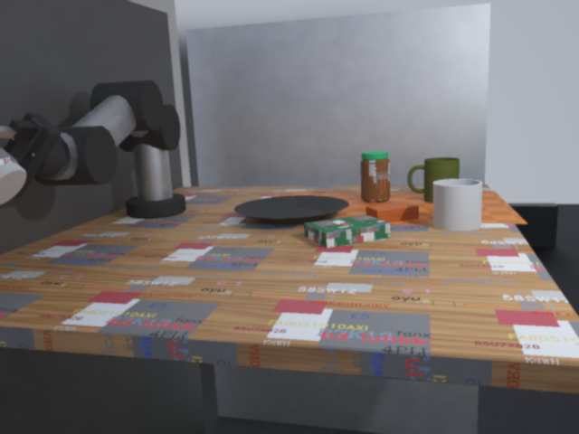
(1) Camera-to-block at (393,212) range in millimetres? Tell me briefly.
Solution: The depth is 1008 millimeters.
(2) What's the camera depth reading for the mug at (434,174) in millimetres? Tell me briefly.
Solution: Depth: 1150 millimeters.
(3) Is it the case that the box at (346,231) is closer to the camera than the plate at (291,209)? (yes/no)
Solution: Yes.
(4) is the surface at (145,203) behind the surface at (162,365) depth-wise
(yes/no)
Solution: No.
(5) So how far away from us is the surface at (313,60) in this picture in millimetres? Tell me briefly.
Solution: The depth is 1576 millimeters.
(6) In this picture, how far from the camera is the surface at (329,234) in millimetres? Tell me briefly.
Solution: I'd say 852 millimeters.
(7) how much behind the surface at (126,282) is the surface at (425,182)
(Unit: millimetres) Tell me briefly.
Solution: 443 millimeters behind.
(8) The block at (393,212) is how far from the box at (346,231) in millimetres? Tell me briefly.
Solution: I get 181 millimeters.
